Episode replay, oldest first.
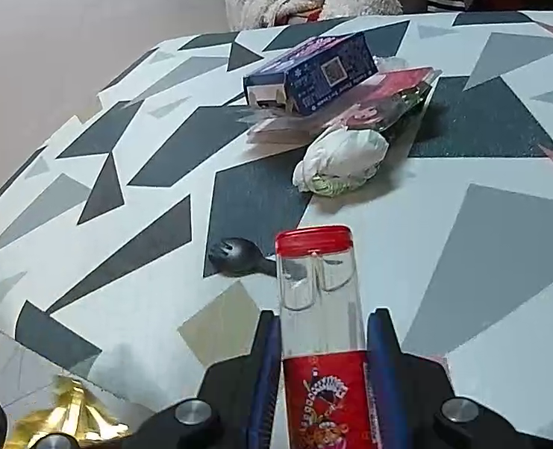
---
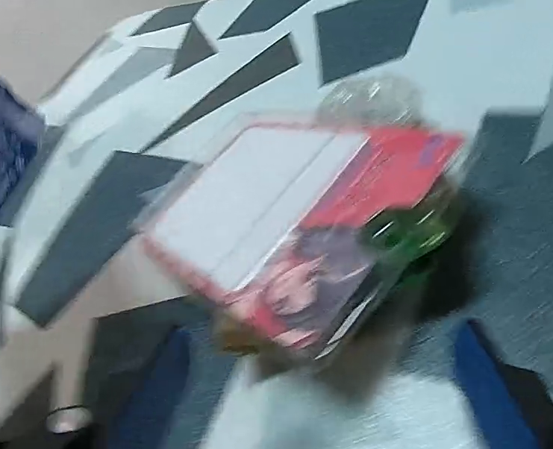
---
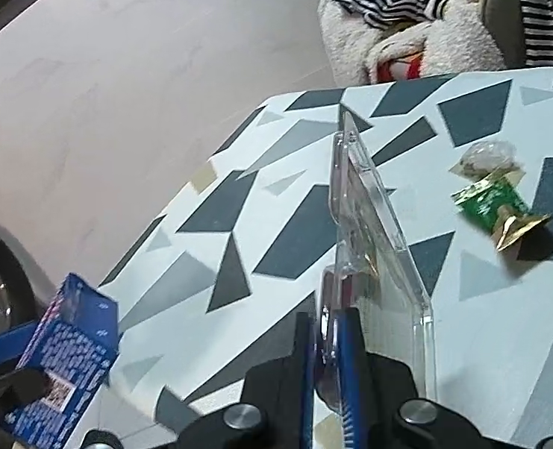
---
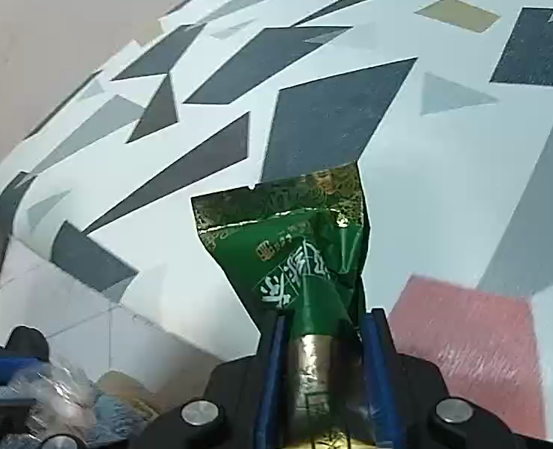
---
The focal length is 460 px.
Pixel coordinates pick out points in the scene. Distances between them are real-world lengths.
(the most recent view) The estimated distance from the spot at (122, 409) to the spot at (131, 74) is forty-five centimetres.
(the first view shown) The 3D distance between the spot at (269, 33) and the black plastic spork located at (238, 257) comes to fifty centimetres.
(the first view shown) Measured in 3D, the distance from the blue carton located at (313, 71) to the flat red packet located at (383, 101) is six centimetres.
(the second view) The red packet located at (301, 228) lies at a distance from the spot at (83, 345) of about fourteen centimetres.
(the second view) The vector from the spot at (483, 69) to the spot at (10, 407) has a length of thirty-four centimetres.
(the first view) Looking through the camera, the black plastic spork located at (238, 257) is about thirty centimetres away.
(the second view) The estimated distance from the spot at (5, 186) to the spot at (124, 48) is forty-four centimetres.
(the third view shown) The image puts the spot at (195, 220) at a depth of sixty-four centimetres.
